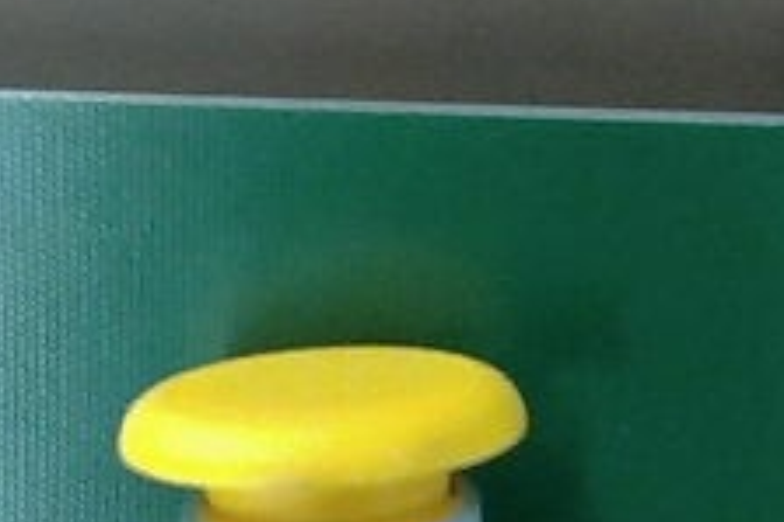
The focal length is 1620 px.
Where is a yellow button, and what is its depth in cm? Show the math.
Location: (306, 446)
Edges: (120, 444), (512, 444)
Size in the image = 512 - 120 = 392 px
Physical size ≈ 3.9 cm
Distance = focal length * physical size / size in the image = 1620 * 3.9 / 392 = 16.1 cm
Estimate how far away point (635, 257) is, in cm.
17.4
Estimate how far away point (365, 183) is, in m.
0.175
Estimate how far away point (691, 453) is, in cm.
17.6
